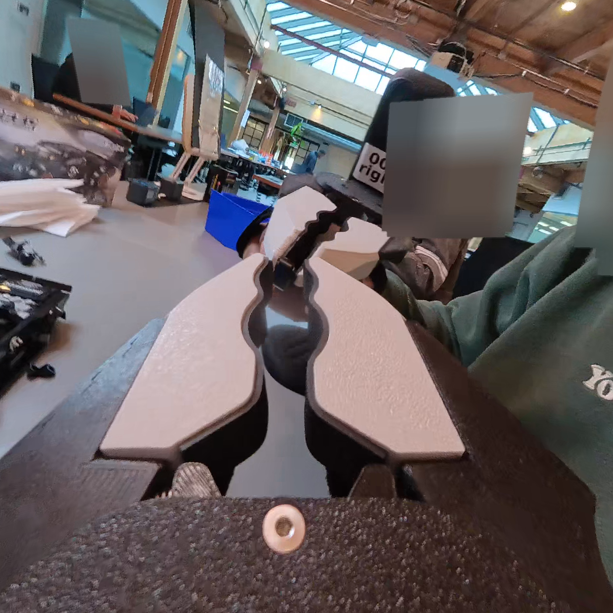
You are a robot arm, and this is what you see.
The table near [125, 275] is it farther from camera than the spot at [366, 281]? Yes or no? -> yes
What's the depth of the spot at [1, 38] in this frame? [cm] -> 424.7 cm
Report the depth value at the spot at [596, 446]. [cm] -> 21.3 cm
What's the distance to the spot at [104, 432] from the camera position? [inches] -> 2.6 in
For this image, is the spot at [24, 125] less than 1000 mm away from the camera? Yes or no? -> yes
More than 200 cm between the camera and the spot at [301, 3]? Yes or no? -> yes
